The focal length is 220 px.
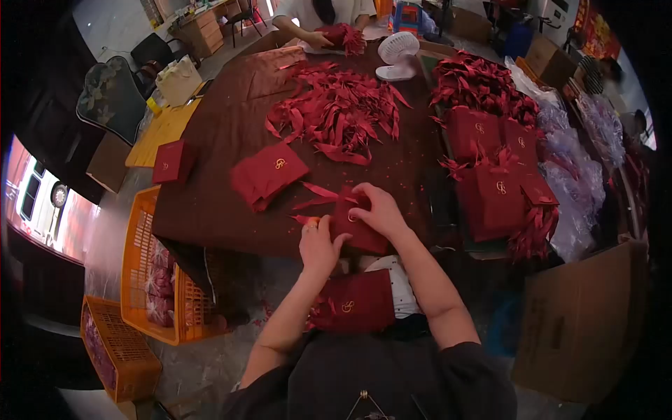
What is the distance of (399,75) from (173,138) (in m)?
0.947

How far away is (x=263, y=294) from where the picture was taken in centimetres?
94.6

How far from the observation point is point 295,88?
27.17 inches

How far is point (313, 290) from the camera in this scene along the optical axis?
39.3 centimetres

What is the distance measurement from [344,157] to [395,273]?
33.1 centimetres

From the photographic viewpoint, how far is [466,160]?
0.478 meters

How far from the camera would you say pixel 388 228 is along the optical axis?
419 millimetres

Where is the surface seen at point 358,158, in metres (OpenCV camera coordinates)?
(0.058, -0.134, 0.542)

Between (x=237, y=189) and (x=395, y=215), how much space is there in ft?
1.356

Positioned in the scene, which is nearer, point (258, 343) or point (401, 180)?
point (258, 343)

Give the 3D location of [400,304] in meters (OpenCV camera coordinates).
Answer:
(0.166, 0.240, 0.494)

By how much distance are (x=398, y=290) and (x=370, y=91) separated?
23.56 inches

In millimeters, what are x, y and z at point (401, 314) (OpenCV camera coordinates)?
(169, 265, 486)

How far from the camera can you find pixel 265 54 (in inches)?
32.86

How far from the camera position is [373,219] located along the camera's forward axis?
1.431ft

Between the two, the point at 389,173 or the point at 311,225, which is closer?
the point at 311,225

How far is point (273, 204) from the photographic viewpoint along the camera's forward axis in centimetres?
52.1

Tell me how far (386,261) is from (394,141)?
1.077ft

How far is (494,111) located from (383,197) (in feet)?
2.003

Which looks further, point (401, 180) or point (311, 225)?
point (401, 180)

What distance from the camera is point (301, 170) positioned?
545mm
